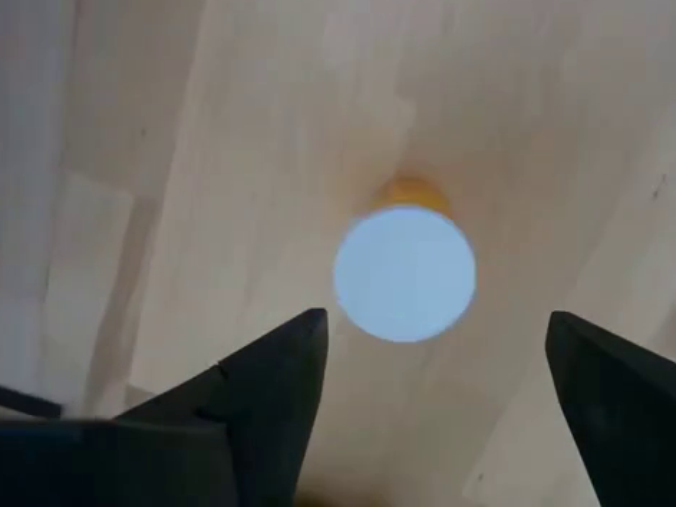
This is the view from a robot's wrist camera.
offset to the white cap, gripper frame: 1 centimetre to the left, 0 centimetres up, 4 centimetres forward
